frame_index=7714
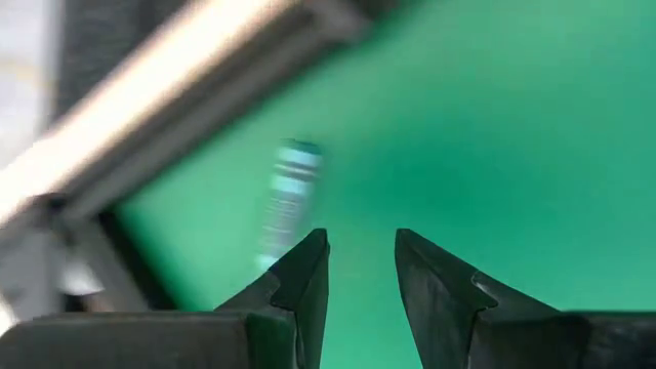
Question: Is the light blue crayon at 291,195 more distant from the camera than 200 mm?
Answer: No

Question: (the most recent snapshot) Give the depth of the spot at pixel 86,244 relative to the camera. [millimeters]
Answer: 154

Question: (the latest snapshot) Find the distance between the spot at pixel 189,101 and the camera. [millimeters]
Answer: 132

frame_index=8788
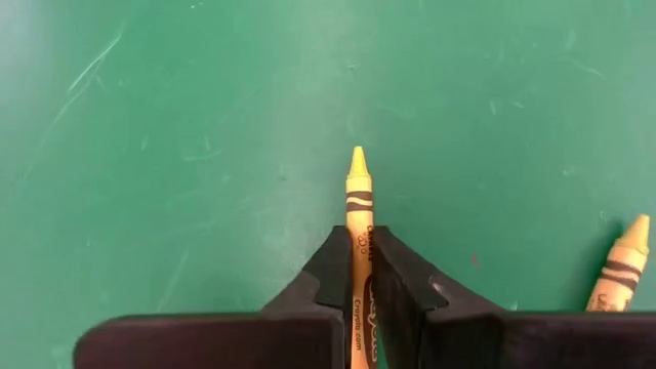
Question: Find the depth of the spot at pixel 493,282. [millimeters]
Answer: 96

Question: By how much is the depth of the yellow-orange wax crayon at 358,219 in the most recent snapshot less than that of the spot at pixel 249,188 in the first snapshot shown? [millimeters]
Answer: 51

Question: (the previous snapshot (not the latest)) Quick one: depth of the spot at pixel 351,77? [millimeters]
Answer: 129

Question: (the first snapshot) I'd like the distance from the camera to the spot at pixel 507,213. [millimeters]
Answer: 125

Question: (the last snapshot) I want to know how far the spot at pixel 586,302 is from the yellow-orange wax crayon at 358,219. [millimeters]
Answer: 70

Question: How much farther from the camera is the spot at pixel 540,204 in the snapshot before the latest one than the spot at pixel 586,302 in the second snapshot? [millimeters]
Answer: 27

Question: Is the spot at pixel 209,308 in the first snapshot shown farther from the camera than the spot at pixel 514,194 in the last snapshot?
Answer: Yes

